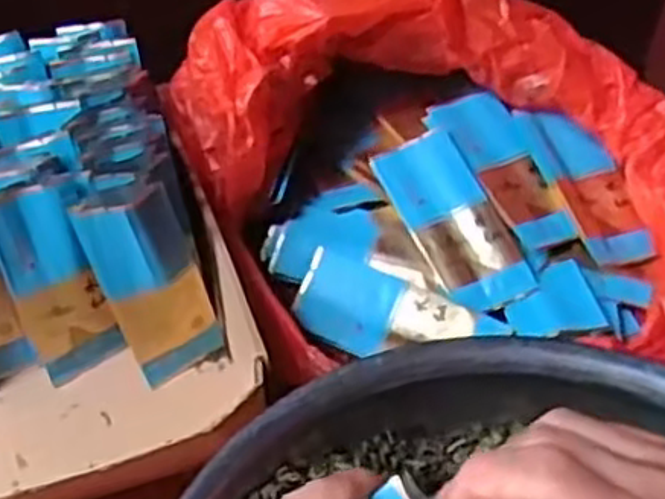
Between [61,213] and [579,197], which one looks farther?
[579,197]

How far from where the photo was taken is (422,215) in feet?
2.028

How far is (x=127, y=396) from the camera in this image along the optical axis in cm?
56.3

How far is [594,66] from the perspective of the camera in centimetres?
63.1

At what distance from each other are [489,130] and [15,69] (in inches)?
12.62

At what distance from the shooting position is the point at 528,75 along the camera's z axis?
63.1 cm

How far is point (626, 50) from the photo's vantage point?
3.780ft

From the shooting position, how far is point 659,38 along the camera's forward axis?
3.686 ft

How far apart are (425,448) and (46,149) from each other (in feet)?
0.904

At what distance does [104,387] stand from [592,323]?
0.296m

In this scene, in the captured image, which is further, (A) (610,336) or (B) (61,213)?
(A) (610,336)

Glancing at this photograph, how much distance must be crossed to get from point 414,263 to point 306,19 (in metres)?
0.169

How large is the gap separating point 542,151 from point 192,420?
0.292m

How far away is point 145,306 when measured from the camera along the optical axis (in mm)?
539

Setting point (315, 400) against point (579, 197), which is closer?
point (315, 400)

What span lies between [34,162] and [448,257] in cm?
26.4

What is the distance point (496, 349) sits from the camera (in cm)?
47.1

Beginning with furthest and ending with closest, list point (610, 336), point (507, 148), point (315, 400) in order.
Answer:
point (507, 148), point (610, 336), point (315, 400)

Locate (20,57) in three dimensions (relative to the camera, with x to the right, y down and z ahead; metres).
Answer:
(-0.211, -0.130, 0.618)

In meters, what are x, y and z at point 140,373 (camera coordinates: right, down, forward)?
(-0.117, 0.076, 0.570)

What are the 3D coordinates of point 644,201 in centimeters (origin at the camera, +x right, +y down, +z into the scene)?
(19.7, -3.1, 61.6)

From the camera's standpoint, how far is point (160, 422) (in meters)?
0.553

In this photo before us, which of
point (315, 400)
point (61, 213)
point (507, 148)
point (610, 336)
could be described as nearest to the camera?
point (315, 400)
